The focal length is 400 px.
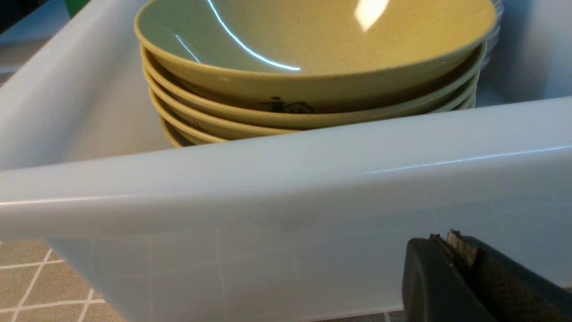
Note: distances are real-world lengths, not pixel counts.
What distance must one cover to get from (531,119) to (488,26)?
10.5 centimetres

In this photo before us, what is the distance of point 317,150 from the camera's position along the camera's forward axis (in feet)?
0.413

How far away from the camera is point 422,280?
98 millimetres

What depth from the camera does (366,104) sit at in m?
0.180

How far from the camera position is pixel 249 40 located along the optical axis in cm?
33.2

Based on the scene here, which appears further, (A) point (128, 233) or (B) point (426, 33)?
(B) point (426, 33)

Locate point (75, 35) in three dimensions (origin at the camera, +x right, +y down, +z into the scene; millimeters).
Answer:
(-137, -85, 263)

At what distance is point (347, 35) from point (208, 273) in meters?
0.227

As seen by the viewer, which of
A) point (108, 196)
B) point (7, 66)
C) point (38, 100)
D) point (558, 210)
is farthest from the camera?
point (7, 66)

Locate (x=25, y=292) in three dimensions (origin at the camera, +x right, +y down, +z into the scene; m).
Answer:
(-0.180, 0.087, 0.278)

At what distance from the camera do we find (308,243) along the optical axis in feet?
0.566

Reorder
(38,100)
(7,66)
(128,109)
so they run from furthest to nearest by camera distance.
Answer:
(7,66)
(128,109)
(38,100)

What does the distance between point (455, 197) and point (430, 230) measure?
0.052 meters

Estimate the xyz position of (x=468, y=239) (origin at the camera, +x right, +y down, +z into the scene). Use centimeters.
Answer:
(5.0, 2.0, 11.1)

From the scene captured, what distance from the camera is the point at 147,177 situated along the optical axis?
0.413ft

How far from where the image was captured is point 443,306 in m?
0.086

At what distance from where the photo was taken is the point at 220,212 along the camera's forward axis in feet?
0.397

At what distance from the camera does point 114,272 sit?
18.5cm

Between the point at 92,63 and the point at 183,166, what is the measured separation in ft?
0.555

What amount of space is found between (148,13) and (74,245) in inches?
6.34

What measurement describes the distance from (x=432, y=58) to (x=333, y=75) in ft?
0.145

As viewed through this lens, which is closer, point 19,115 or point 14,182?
point 14,182

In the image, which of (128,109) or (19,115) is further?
(128,109)
